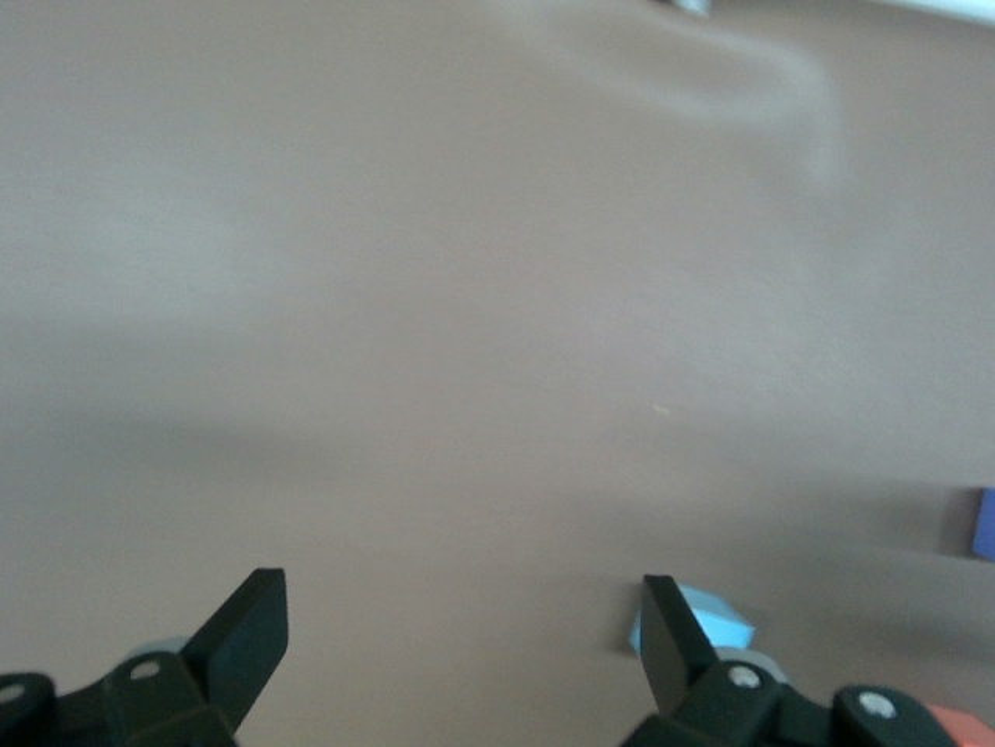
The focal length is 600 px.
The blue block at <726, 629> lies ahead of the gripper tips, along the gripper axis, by 32.2 cm.
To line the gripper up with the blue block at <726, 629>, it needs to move 19.7 cm right.
